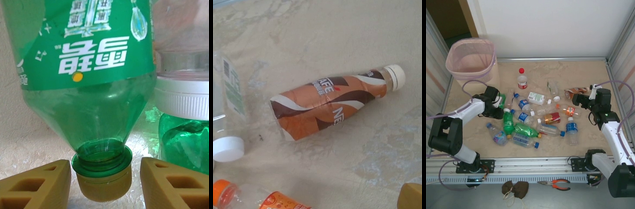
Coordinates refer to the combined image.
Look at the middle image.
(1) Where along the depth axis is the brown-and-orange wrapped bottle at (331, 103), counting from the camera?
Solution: 23.7 cm
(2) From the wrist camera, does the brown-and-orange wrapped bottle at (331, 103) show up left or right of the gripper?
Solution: Right
